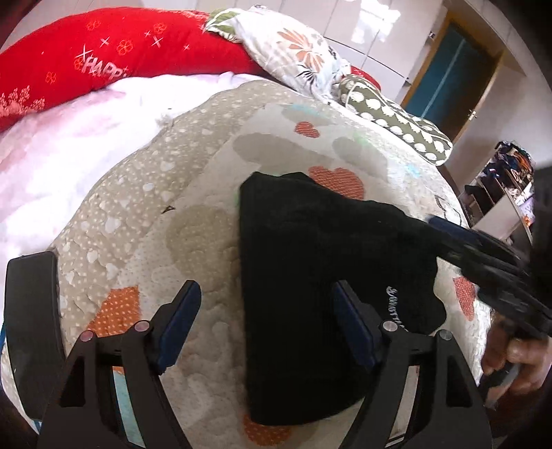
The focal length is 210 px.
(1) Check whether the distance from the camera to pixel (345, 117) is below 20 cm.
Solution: no
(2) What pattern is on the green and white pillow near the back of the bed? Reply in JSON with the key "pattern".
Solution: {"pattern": "polka dots"}
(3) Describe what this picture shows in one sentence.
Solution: A black gripper is held over a dark garment lying on a patterned bed, with pillows at the back and a person's hand at the right edge.
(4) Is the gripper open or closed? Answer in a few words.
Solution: It is open.
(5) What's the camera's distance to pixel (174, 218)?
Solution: 18.6 cm
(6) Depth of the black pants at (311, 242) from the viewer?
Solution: 15.1 cm
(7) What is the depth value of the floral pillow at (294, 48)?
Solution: 40.5 cm
